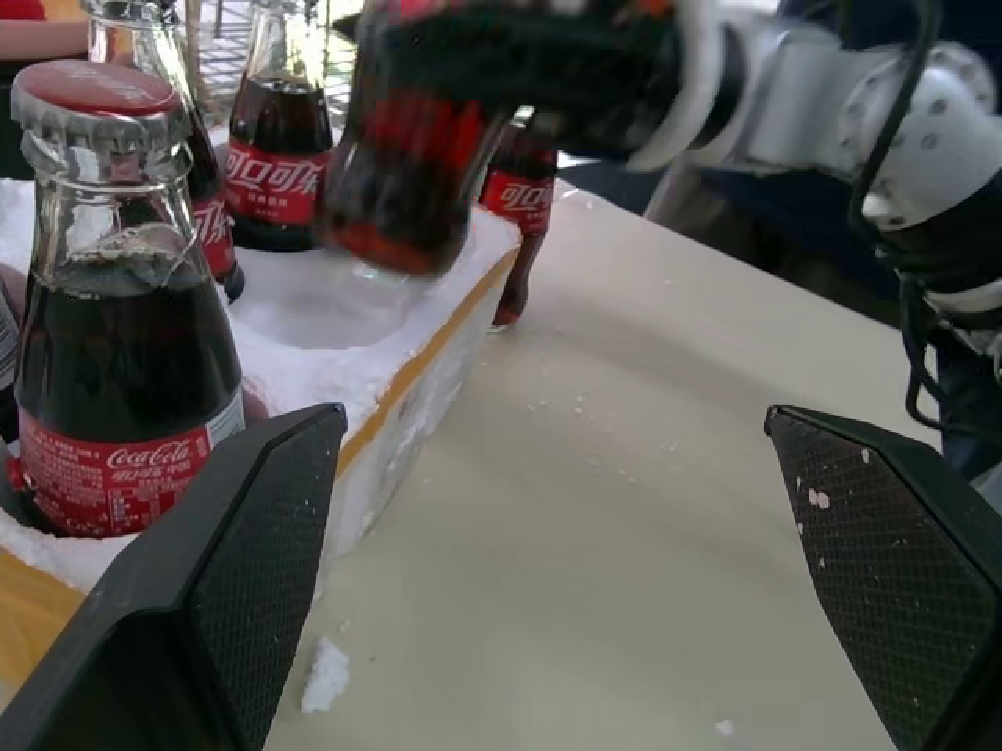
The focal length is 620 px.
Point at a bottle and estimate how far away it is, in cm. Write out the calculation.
Position in the image: (279, 124)
Opposite edges: (230, 120), (329, 128)
Span in the image = sqrt((329 - 230)^2 + (128 - 120)^2) = 99 px
Real span: about 4.7 cm
Depth = focal length * real span / span in the image = 620 * 4.7 / 99 = 29.4 cm
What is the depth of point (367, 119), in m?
0.195
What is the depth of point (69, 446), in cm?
13.1
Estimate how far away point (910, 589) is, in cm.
6.8
